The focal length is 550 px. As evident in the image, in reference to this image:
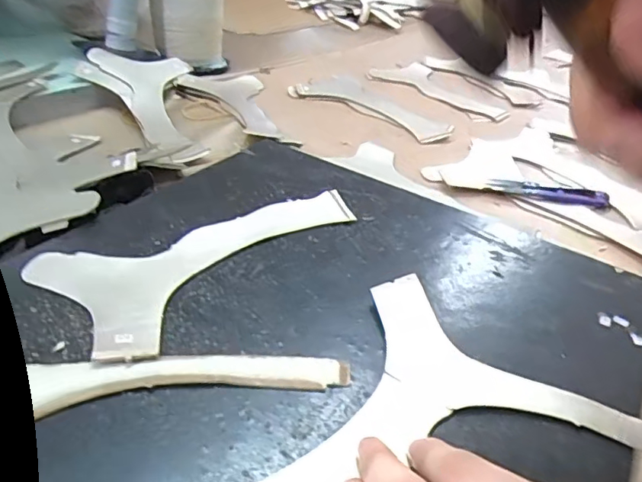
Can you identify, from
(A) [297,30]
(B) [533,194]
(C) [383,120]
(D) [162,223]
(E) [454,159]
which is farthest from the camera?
(A) [297,30]

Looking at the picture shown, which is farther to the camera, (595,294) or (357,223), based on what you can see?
(357,223)

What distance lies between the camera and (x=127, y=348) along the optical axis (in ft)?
0.793

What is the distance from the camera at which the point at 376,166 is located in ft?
1.592

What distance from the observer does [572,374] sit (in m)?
0.261

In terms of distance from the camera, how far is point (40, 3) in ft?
2.076

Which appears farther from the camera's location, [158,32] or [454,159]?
[158,32]

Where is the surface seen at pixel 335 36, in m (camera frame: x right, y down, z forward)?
(0.024, -0.330, 0.889)

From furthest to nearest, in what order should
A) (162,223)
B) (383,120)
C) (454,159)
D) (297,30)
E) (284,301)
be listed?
(297,30)
(383,120)
(454,159)
(162,223)
(284,301)

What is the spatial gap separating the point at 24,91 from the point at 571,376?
18.70 inches

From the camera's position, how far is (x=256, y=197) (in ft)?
1.226

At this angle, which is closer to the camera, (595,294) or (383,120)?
(595,294)

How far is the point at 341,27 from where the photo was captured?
0.943m

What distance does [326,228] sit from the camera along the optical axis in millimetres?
346

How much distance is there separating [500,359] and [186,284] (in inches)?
6.36

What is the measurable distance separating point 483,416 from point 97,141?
15.02 inches

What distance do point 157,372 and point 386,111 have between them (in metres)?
0.441

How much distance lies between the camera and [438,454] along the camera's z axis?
0.617 feet

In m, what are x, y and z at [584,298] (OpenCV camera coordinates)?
(0.149, 0.033, 0.311)

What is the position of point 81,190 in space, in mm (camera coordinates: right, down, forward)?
(-150, -32, 344)

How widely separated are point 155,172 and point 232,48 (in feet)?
1.609

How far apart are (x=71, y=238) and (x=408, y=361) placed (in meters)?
0.197

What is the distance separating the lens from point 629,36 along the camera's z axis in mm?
159
